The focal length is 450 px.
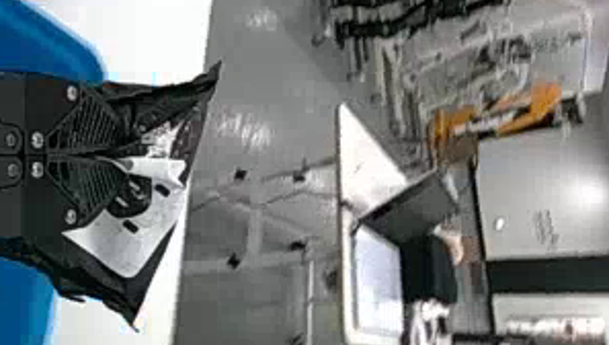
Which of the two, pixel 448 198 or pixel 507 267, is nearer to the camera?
pixel 448 198

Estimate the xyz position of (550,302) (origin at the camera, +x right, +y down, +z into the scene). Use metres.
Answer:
(4.513, 2.400, 8.733)

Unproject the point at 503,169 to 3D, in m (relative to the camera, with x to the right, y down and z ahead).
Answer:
(3.823, -0.072, 8.987)

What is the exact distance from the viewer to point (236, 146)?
1.993 metres

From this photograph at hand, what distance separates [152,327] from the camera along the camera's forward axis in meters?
0.412

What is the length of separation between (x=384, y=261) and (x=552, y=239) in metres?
8.673

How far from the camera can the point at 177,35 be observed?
50.0 centimetres

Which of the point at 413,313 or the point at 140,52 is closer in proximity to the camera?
the point at 140,52

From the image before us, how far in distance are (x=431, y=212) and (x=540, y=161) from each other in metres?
8.506

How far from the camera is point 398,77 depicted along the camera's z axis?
15.254ft

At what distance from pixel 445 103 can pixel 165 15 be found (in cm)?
586.3

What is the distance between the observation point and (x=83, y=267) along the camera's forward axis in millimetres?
167

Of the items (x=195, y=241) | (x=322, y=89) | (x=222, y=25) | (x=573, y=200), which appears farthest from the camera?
(x=573, y=200)

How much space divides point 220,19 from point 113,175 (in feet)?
6.590

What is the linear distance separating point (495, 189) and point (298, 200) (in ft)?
24.826

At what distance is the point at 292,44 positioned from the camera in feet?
8.795

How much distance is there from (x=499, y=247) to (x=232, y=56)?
837.6 cm

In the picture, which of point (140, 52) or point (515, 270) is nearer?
point (140, 52)

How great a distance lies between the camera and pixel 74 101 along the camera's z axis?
0.498 ft

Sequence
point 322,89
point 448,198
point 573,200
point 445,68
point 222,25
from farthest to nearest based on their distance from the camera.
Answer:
1. point 573,200
2. point 445,68
3. point 322,89
4. point 222,25
5. point 448,198

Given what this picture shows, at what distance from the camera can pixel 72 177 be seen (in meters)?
0.150

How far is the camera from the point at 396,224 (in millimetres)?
1223

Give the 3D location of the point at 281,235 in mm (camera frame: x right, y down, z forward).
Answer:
(-122, 317, 2286)
